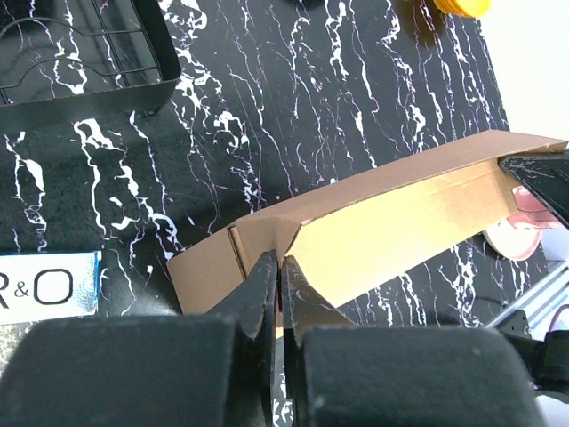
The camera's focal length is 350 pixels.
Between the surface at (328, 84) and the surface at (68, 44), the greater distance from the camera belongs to the surface at (328, 84).
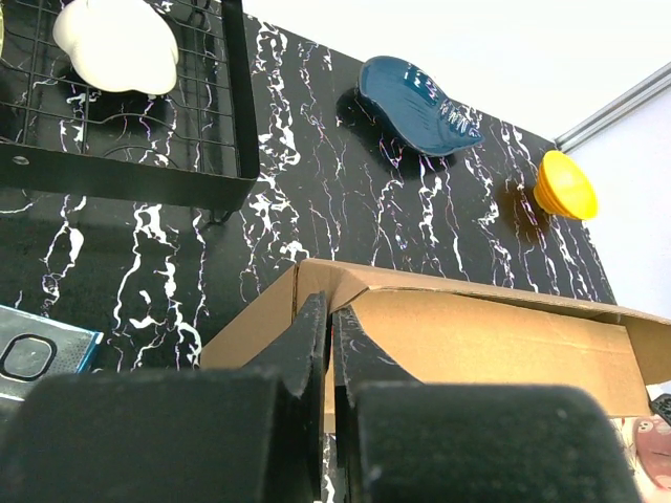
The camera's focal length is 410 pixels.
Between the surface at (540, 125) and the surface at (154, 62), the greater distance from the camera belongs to the surface at (540, 125).
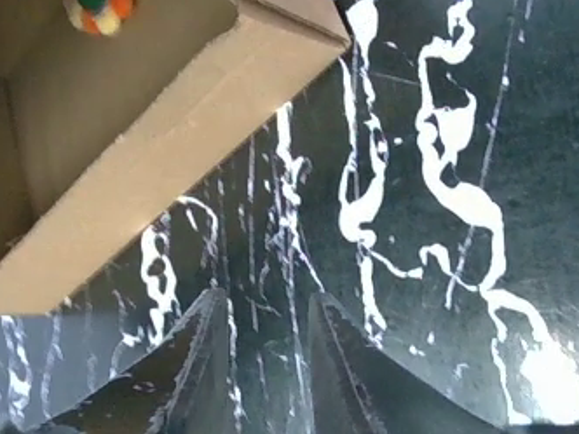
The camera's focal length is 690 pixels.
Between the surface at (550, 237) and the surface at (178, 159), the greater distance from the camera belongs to the surface at (178, 159).
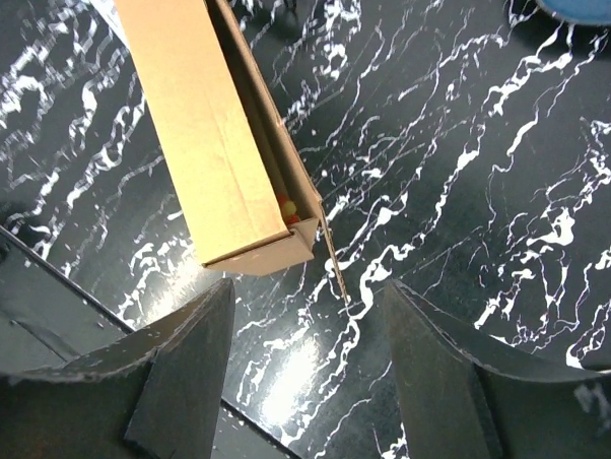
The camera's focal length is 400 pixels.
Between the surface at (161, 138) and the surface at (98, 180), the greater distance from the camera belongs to the surface at (98, 180).
